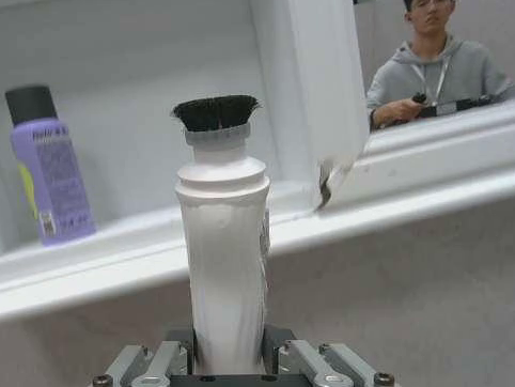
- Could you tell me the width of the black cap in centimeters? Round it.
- 3 centimetres.
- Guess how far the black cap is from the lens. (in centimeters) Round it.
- 31 centimetres.
